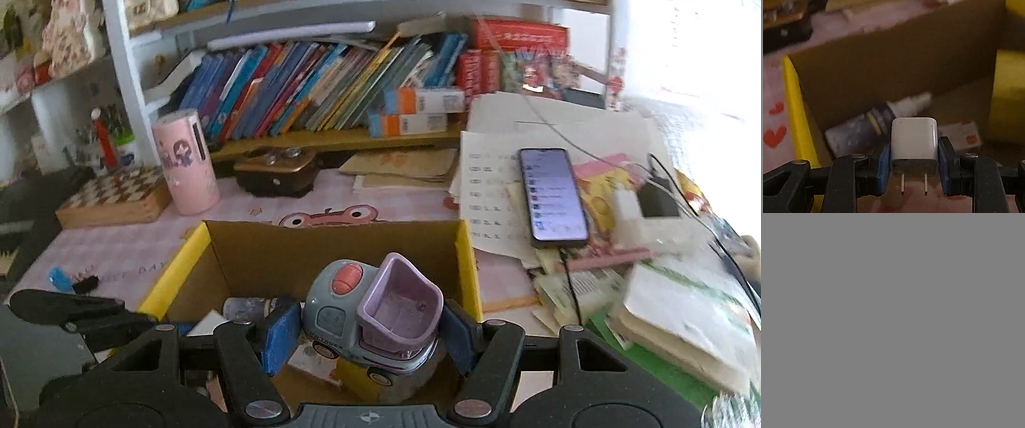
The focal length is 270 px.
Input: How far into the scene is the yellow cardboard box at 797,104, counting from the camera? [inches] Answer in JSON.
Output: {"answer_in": 6.9}
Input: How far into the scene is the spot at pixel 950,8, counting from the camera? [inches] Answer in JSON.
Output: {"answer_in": 9.3}
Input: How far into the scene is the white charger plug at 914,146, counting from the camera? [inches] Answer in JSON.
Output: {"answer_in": 5.2}
